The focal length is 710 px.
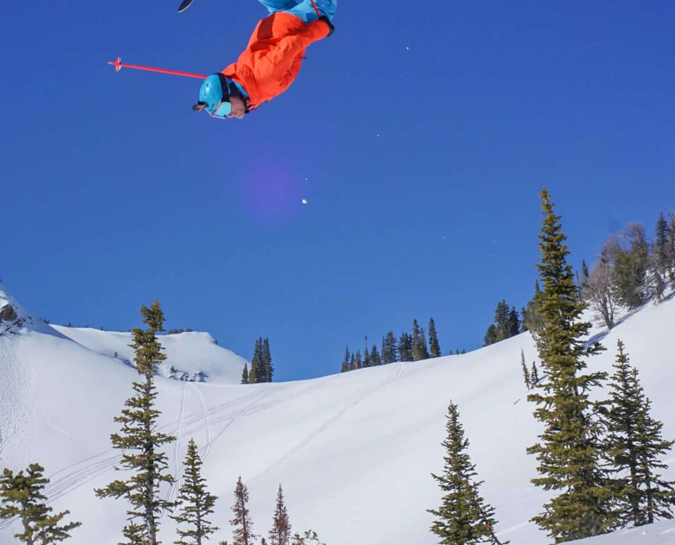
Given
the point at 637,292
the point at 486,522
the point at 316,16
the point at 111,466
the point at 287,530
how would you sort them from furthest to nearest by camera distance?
the point at 637,292
the point at 111,466
the point at 287,530
the point at 486,522
the point at 316,16

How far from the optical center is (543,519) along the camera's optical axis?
66.0 ft

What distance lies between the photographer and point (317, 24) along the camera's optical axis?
864cm

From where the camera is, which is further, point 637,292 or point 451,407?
point 637,292

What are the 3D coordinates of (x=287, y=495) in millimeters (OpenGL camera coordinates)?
(-3636, -15248, -50950)

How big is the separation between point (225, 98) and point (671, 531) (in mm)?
8982

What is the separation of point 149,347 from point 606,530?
44.9 ft

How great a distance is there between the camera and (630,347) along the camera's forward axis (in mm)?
62300

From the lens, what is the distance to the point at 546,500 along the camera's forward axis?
3881cm

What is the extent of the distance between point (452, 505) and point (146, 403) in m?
10.9

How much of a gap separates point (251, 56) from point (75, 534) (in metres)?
50.0

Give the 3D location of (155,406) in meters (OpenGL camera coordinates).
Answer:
(-19.27, -13.87, -74.98)

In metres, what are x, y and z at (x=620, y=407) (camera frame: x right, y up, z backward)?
(8.47, -3.99, -22.96)

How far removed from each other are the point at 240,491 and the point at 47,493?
33.8m

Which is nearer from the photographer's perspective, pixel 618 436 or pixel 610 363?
pixel 618 436

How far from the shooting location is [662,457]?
4197 cm

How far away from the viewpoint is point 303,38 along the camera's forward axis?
8492 millimetres

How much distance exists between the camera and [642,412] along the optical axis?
858 inches

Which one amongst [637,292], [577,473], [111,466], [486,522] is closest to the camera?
[577,473]

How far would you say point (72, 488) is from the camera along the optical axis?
57216mm

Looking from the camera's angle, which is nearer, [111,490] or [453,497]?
[111,490]

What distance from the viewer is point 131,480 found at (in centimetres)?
2229

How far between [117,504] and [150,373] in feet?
118
